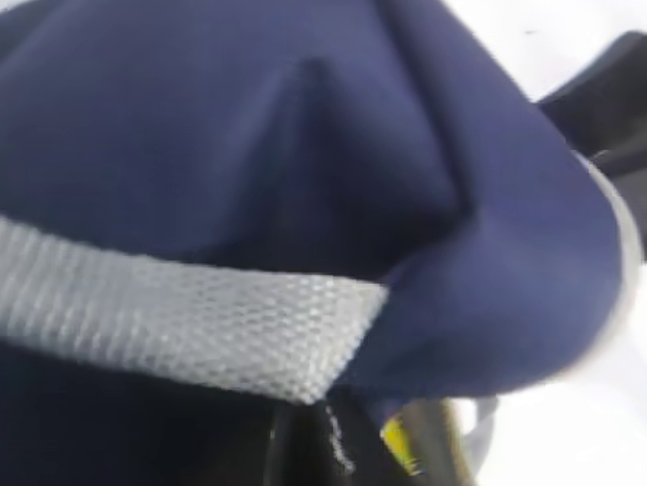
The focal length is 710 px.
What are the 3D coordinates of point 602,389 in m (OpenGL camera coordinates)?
(0.184, -0.097, -0.487)

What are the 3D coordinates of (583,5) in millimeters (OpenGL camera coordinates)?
(239, 220, -679)

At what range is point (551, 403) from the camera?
455 millimetres

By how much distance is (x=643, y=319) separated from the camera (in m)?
0.54

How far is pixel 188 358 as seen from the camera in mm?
101

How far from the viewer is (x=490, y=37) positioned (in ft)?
1.88

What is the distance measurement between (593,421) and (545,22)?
34.2 cm

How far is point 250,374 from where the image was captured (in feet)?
0.33

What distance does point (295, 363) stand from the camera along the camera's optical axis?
101 millimetres

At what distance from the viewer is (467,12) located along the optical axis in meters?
0.57

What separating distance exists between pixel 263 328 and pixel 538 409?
382mm

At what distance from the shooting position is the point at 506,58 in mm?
574

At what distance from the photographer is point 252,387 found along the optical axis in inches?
3.99

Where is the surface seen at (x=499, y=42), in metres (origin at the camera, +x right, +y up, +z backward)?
(0.138, 0.158, -0.575)
